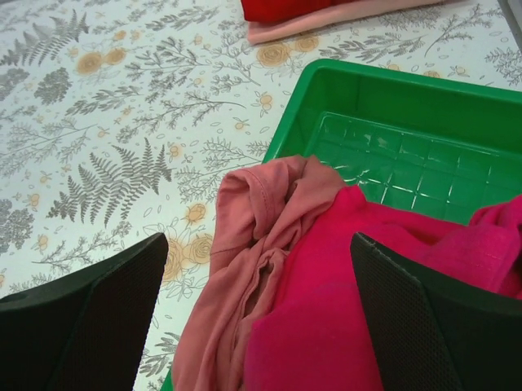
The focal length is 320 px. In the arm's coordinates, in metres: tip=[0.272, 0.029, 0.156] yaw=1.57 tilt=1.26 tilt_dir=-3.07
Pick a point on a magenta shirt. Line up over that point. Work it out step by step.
Magenta shirt: pixel (326, 318)
Where the gripper would land: (285, 268)
Gap right in the picture ≈ 0.027 m
Gap up in the picture ≈ -0.033 m
Picture right, in the arm's axes = (cos(yaw), sin(yaw)) = (cos(1.57), sin(1.57)) = (0.001, 1.000)
Picture up, in the arm's axes = (-sin(yaw), cos(yaw)) = (-1.000, 0.001)
Move = gap right * picture right + gap up * picture up = 0.027 * (0.001, 1.000) + (-0.033) * (-1.000, 0.001) = (0.033, 0.027) m
New position = tip + move = (0.272, 0.029) + (0.033, 0.027) = (0.305, 0.056) m
Distance to move = sqrt(0.033^2 + 0.027^2) = 0.043 m
Already lined up (within 0.02 m)? 0.043 >= 0.02, so no
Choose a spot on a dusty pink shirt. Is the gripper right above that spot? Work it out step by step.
Dusty pink shirt: pixel (253, 236)
Where the gripper would land: (285, 268)
Gap right in the picture ≈ -0.022 m
Gap up in the picture ≈ 0.023 m
Picture right, in the arm's axes = (cos(yaw), sin(yaw)) = (cos(1.57), sin(1.57)) = (0.001, 1.000)
Picture up, in the arm's axes = (-sin(yaw), cos(yaw)) = (-1.000, 0.001)
Move = gap right * picture right + gap up * picture up = -0.022 * (0.001, 1.000) + 0.023 * (-1.000, 0.001) = (-0.023, -0.022) m
New position = tip + move = (0.272, 0.029) + (-0.023, -0.022) = (0.249, 0.007) m
Distance to move = sqrt((-0.023)^2 + (-0.022)^2) = 0.032 m
Lined up (within 0.02 m)? 0.032 >= 0.02, so no
